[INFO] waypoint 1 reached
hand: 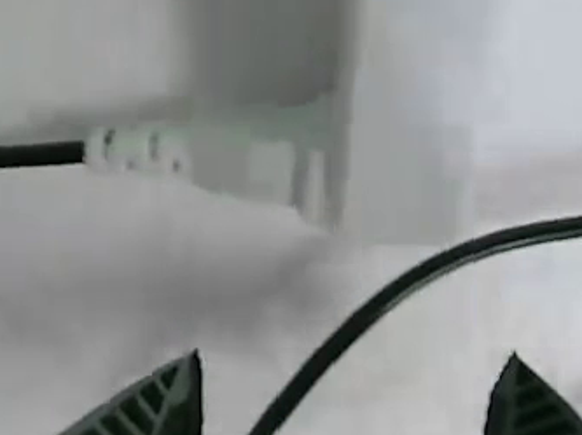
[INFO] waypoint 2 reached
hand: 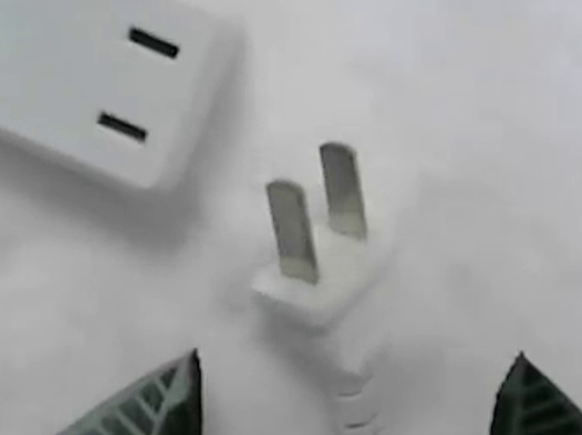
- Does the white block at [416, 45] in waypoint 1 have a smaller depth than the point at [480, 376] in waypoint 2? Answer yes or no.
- yes
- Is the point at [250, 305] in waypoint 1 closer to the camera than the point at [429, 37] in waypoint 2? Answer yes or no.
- no
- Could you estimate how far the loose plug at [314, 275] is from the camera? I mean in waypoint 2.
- approximately 13.3 centimeters
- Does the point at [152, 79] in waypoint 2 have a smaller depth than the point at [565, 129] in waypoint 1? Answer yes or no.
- yes
